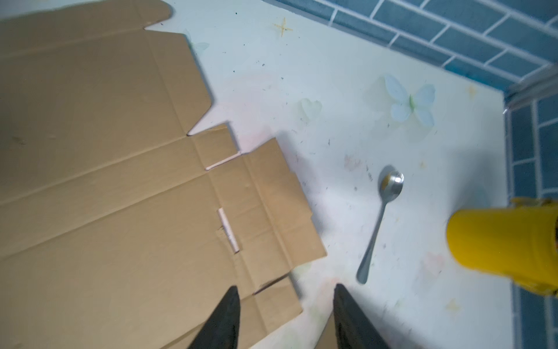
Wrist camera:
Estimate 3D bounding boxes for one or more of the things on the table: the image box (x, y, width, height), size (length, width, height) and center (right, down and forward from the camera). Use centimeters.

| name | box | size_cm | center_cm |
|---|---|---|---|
| metal spoon | [356, 167, 48, 117] | [16.2, 3.3, 1.6] | [14.7, 6.8, 28.6] |

